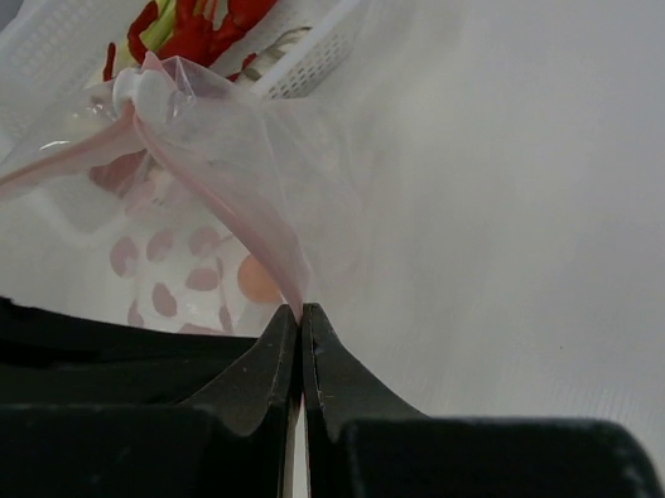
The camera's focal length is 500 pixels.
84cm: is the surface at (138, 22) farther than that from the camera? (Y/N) N
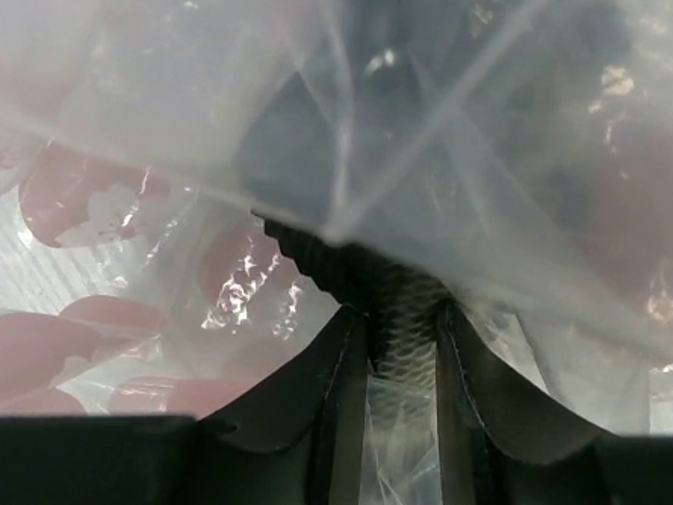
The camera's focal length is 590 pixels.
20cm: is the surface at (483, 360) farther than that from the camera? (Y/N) N
